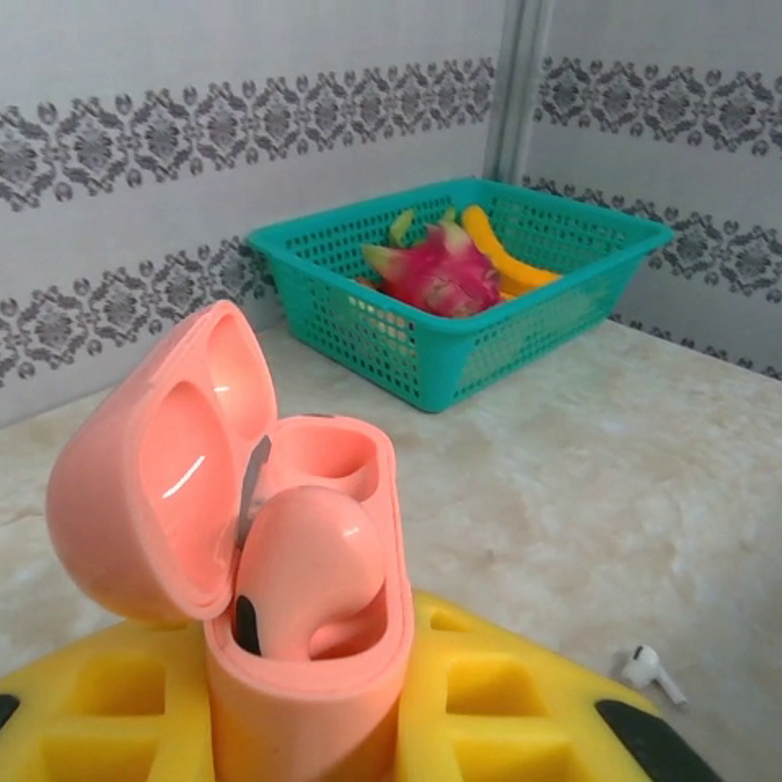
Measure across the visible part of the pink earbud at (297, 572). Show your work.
Real span ~ 1.4 cm
Opposite edges: (238, 572), (383, 572)
Apparent span = 383 - 238 = 145 px
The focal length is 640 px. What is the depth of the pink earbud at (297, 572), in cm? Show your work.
Depth = focal length * real span / apparent span = 640 * 1.4 / 145 = 6.2 cm
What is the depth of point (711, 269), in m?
0.67
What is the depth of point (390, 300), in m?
0.48
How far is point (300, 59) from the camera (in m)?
0.57
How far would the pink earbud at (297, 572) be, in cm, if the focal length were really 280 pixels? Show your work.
Depth = focal length * real span / apparent span = 280 * 1.4 / 145 = 2.7 cm
